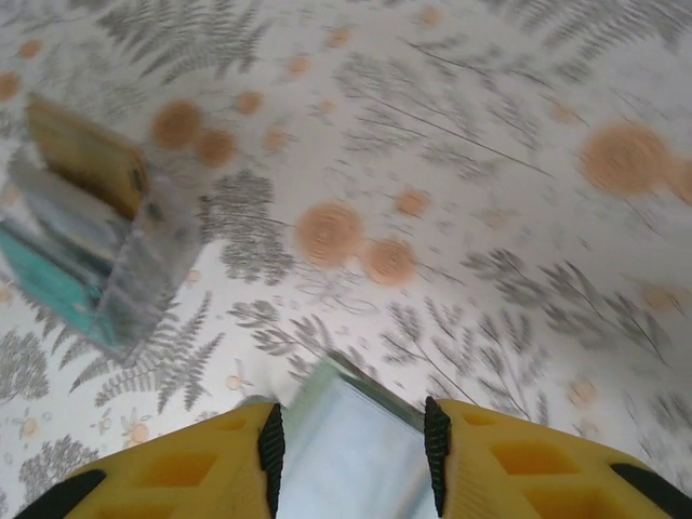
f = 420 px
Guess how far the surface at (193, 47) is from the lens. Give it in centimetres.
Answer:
31.9cm
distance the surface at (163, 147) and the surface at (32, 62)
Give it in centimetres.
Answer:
16.6cm
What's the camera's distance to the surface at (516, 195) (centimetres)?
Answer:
24.1cm
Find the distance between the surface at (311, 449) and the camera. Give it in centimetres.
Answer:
22.8cm
